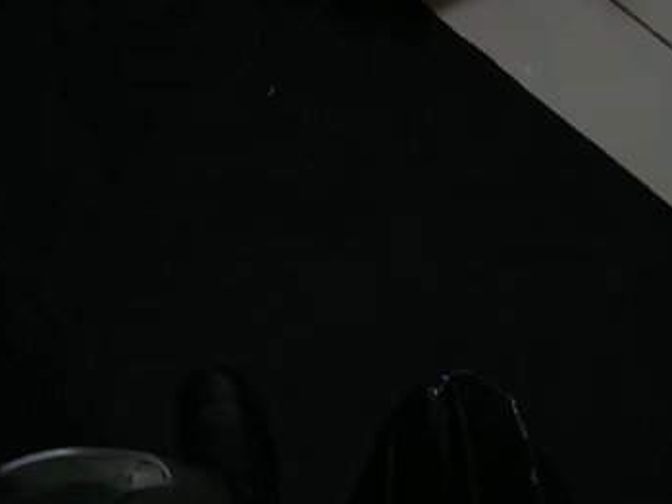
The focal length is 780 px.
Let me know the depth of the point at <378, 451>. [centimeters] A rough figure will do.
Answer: 9
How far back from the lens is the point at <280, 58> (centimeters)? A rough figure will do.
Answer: 64
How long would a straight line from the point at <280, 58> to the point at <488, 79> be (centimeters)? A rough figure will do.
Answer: 18
